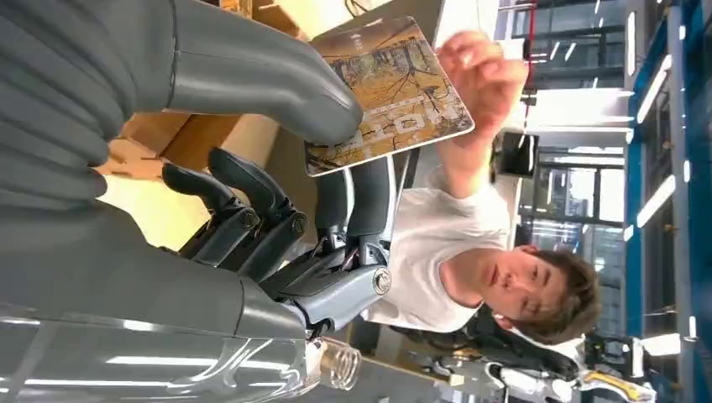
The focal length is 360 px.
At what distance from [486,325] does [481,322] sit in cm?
2.8

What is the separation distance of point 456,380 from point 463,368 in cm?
8.3

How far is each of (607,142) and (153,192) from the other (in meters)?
5.74

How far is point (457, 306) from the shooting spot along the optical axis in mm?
877

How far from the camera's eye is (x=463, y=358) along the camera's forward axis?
1871 millimetres

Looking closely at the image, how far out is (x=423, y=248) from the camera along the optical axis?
34.53 inches

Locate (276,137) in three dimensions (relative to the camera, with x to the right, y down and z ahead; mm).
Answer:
(-120, -101, 546)

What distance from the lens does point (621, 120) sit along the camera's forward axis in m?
4.68

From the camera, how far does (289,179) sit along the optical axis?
481 mm

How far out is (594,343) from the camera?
66.47 inches

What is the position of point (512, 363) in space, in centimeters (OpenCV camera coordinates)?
(76.5, 78.3, 176.8)

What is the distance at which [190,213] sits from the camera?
17.38 inches

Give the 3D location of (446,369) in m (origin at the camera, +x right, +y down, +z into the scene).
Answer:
(0.469, 0.865, 1.887)

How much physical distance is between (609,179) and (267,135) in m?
5.58

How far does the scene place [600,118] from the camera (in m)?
4.76

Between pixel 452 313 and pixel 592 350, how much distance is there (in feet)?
4.14

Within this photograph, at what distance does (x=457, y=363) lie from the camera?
187.1cm
